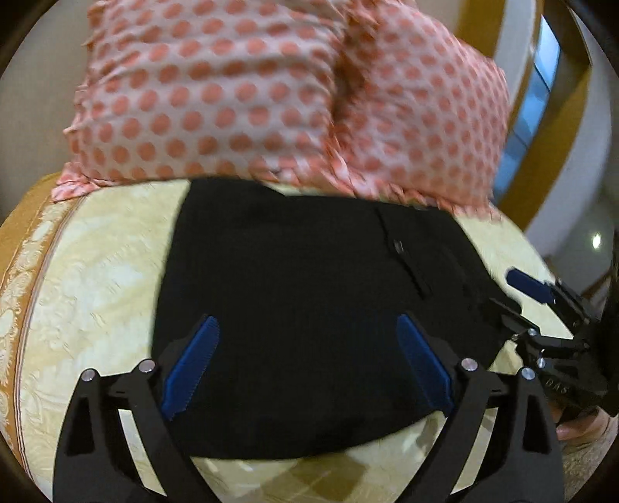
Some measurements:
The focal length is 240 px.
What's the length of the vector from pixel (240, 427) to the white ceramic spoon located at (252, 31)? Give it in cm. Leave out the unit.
No white ceramic spoon in this image

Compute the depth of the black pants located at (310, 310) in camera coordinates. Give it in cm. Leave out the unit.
16.5

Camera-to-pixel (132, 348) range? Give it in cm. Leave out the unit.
12.7

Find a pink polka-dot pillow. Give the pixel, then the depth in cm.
(279, 89), 26.0cm

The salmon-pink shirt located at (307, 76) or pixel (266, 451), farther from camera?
Not visible

